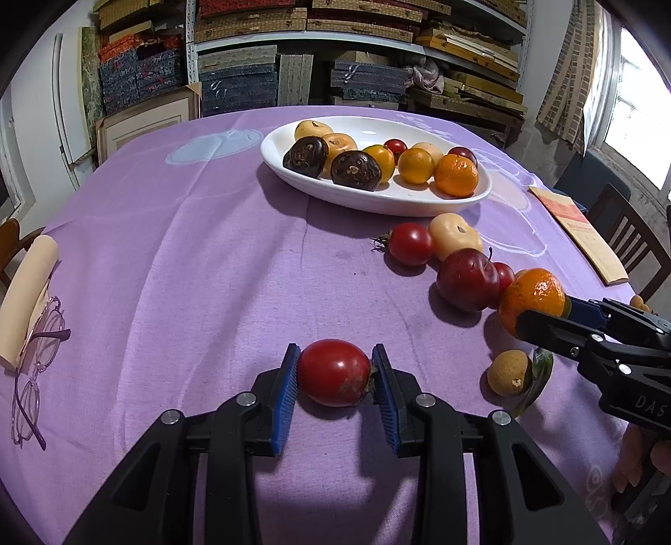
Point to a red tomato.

(333, 374)

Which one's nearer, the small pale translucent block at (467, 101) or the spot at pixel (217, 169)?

not in frame

